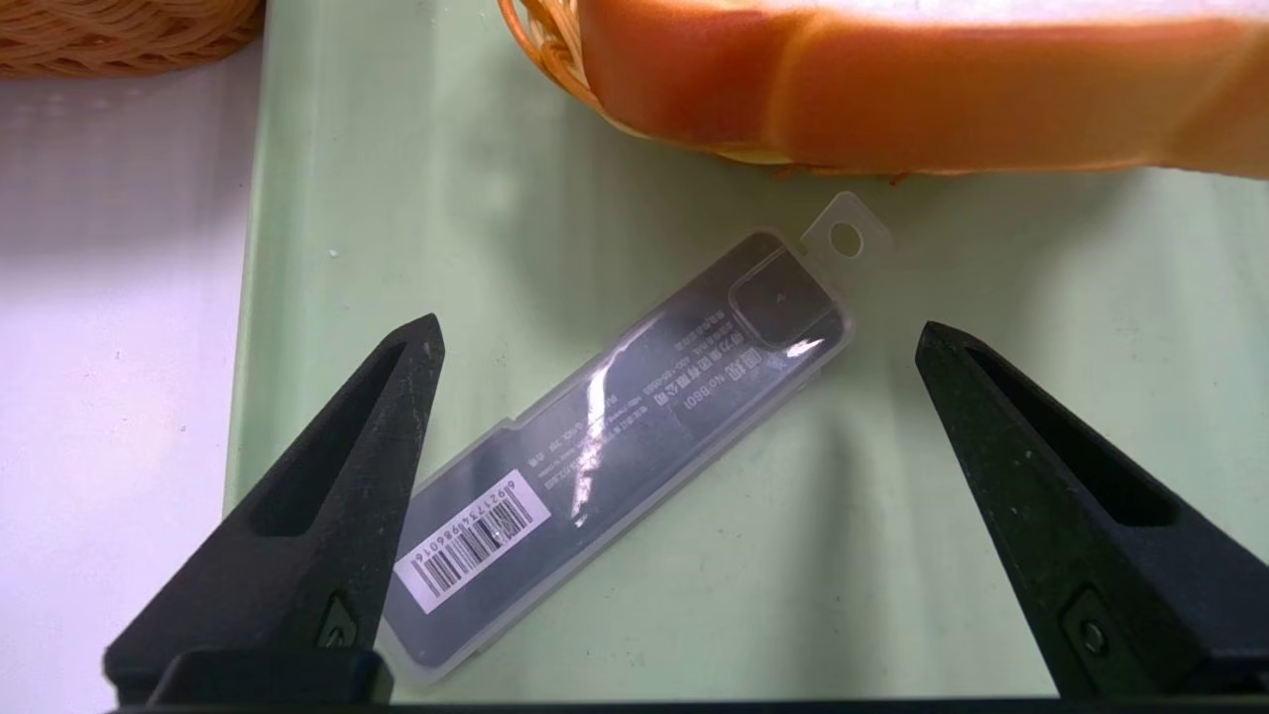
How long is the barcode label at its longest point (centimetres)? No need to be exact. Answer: 3
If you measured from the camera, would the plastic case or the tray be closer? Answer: plastic case
